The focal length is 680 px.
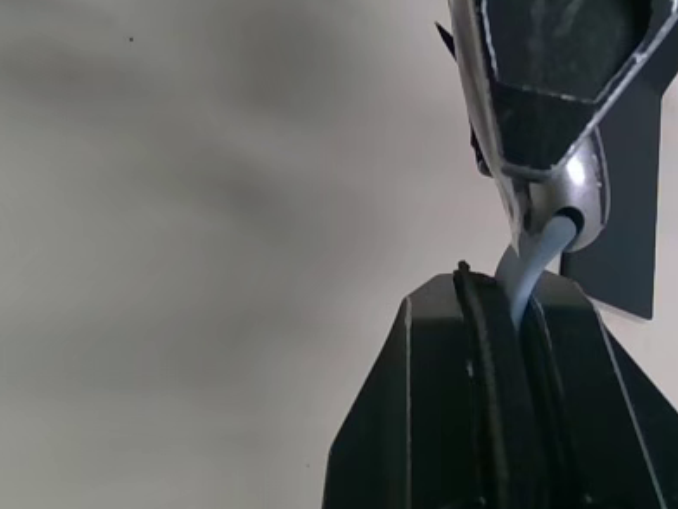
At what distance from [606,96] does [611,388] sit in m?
0.028

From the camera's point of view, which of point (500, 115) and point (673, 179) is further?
point (673, 179)

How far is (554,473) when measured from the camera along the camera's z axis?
0.060m

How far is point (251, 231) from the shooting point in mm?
149

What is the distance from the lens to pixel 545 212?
0.068 meters

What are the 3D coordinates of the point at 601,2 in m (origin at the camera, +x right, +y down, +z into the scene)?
(0.023, -0.022, 0.057)

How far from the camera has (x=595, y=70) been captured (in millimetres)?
59

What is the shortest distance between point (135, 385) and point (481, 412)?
0.087 m

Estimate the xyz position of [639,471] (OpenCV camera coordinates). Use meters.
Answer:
(0.027, 0.019, 0.059)

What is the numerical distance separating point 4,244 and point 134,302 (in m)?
0.024

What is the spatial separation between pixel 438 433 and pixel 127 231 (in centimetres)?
9.1

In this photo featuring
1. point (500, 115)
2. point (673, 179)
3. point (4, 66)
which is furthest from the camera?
point (673, 179)

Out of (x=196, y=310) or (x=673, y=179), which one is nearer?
(x=196, y=310)

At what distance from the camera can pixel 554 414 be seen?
6.3 cm

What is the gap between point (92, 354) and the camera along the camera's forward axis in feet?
0.427

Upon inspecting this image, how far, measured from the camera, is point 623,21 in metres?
0.057

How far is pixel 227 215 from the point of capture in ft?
0.482

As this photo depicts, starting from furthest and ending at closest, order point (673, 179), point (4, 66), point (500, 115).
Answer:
point (673, 179) > point (4, 66) > point (500, 115)

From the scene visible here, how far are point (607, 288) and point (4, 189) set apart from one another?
0.610 feet

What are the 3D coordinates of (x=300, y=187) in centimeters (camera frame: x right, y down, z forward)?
(-0.9, -1.5, 15.7)

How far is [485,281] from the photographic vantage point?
8.0 centimetres

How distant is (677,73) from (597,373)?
0.227 m

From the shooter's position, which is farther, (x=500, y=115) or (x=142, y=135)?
(x=142, y=135)
